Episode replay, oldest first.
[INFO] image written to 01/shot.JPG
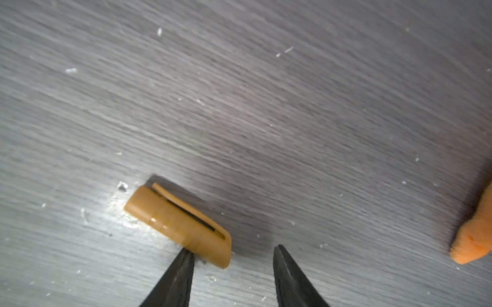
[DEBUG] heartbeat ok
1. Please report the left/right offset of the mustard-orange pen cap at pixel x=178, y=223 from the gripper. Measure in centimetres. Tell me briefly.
Looks like 2.7 centimeters to the left.
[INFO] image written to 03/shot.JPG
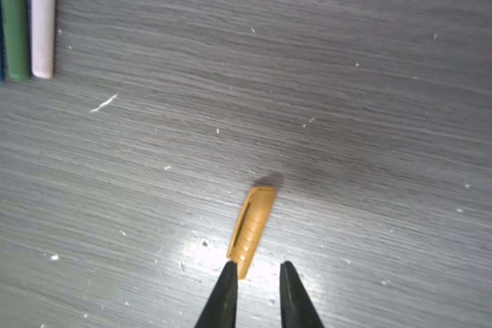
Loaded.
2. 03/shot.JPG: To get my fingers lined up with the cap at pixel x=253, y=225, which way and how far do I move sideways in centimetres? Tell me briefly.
Best guess: 0.3 centimeters to the left.
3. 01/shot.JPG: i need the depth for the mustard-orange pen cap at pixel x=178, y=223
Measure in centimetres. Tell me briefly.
Close to 8.6 centimeters.
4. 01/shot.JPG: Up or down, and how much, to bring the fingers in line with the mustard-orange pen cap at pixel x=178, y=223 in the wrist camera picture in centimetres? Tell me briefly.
2.1 centimeters up in the tool frame.
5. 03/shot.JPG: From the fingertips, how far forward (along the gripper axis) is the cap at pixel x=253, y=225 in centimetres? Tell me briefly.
4.5 centimeters or so.
